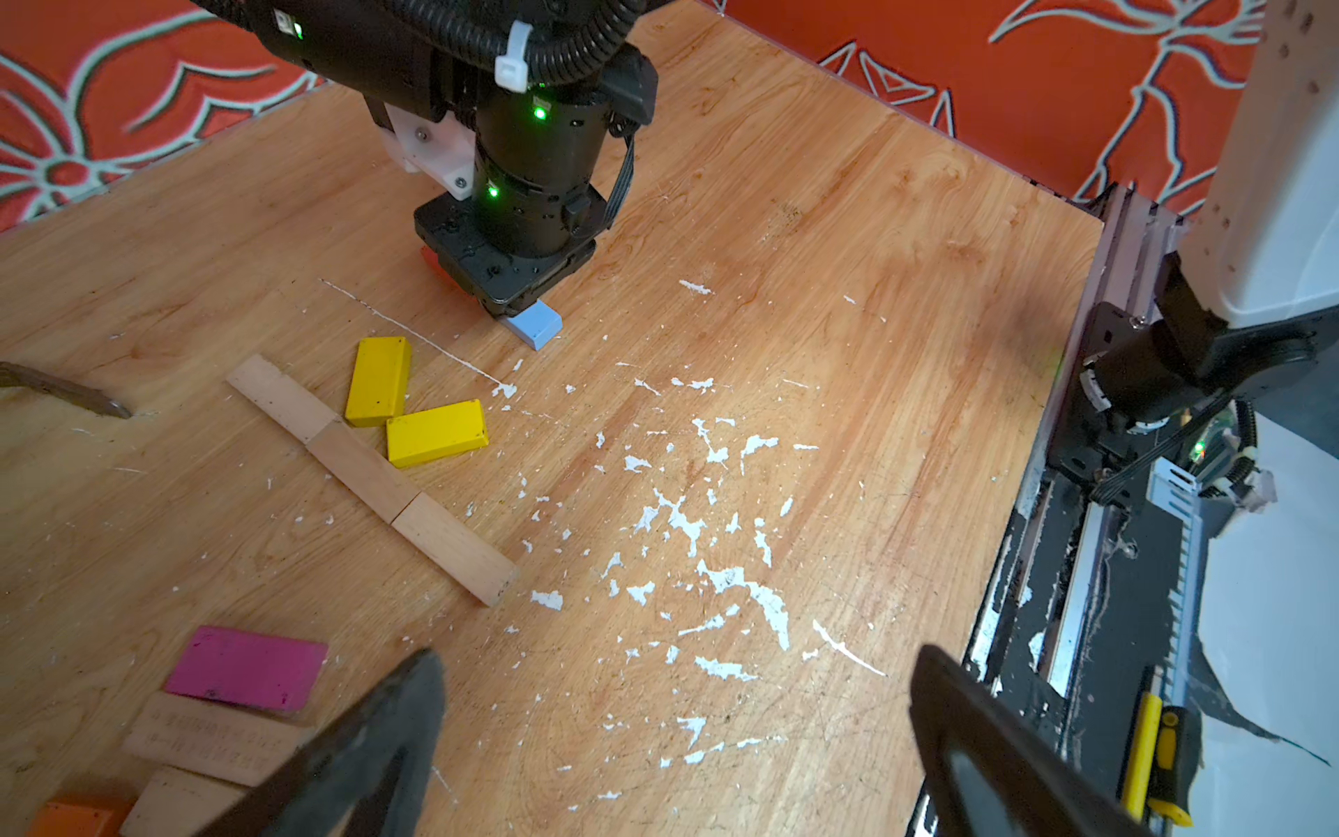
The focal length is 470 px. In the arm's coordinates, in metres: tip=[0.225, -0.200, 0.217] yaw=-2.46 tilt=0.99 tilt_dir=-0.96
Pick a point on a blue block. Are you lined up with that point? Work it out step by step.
Blue block: pixel (537, 323)
Where the gripper would land if lowered vertically: (639, 684)
Gap right in the image ~ -0.086 m
Gap up in the image ~ 0.221 m
Image right, in the arm's axes = (cos(yaw), sin(yaw)) = (cos(-2.46), sin(-2.46)) = (-0.777, -0.630)
Image up, in the arm's axes = (-sin(yaw), cos(yaw)) = (0.630, -0.777)
Move = gap right * image right + gap up * image up = -0.086 * (-0.777, -0.630) + 0.221 * (0.630, -0.777) = (0.206, -0.118) m
Goal = tip + move = (0.225, -0.200) + (0.206, -0.118) = (0.431, -0.318) m
Length of the move = sqrt(0.206**2 + (-0.118)**2) = 0.237 m
Lined up (within 0.02 m)? 0.237 >= 0.02, so no
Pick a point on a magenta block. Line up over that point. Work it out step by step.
Magenta block: pixel (234, 667)
Where the gripper would land if lowered vertically: (639, 684)
Gap right in the image ~ -0.208 m
Gap up in the image ~ 0.008 m
Image right, in the arm's axes = (cos(yaw), sin(yaw)) = (cos(-2.46), sin(-2.46)) = (-0.777, -0.630)
Image up, in the arm's axes = (-sin(yaw), cos(yaw)) = (0.630, -0.777)
Move = gap right * image right + gap up * image up = -0.208 * (-0.777, -0.630) + 0.008 * (0.630, -0.777) = (0.167, 0.125) m
Goal = tip + move = (0.225, -0.200) + (0.167, 0.125) = (0.392, -0.075) m
Length of the move = sqrt(0.167**2 + 0.125**2) = 0.209 m
Lined up before the move (within 0.02 m)? 0.209 >= 0.02, so no
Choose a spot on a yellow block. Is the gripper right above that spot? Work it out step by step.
Yellow block: pixel (379, 388)
Where the gripper would land if lowered vertically: (639, 684)
Gap right in the image ~ -0.182 m
Gap up in the image ~ 0.163 m
Image right, in the arm's axes = (cos(yaw), sin(yaw)) = (cos(-2.46), sin(-2.46)) = (-0.777, -0.630)
Image up, in the arm's axes = (-sin(yaw), cos(yaw)) = (0.630, -0.777)
Move = gap right * image right + gap up * image up = -0.182 * (-0.777, -0.630) + 0.163 * (0.630, -0.777) = (0.244, -0.012) m
Goal = tip + move = (0.225, -0.200) + (0.244, -0.012) = (0.469, -0.212) m
Length of the move = sqrt(0.244**2 + (-0.012)**2) = 0.244 m
Lined up (within 0.02 m)? 0.244 >= 0.02, so no
